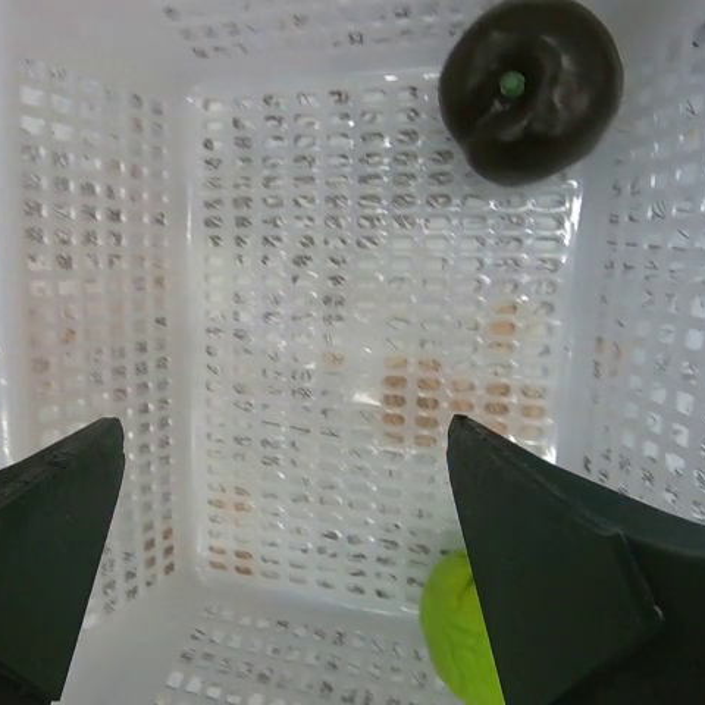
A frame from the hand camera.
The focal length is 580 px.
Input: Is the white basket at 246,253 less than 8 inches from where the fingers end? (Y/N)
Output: Y.
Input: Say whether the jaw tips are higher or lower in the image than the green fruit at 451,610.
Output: Higher.
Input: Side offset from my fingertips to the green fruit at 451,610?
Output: Right by 6.7 centimetres.
